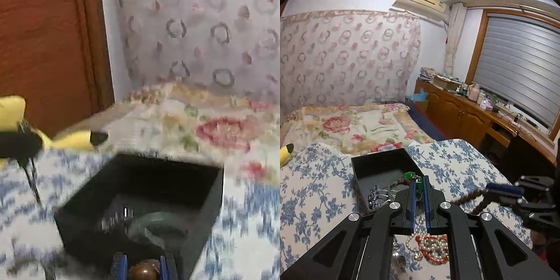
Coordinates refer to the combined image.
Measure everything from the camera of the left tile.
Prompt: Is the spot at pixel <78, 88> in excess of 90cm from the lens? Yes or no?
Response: yes

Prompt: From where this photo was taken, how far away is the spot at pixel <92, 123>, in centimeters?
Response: 126.9cm

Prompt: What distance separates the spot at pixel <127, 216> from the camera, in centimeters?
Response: 32.4cm

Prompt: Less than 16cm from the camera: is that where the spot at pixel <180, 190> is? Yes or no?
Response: no

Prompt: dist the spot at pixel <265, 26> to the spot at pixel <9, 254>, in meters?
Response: 2.018m

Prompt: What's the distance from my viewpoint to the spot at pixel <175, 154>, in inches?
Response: 40.9in

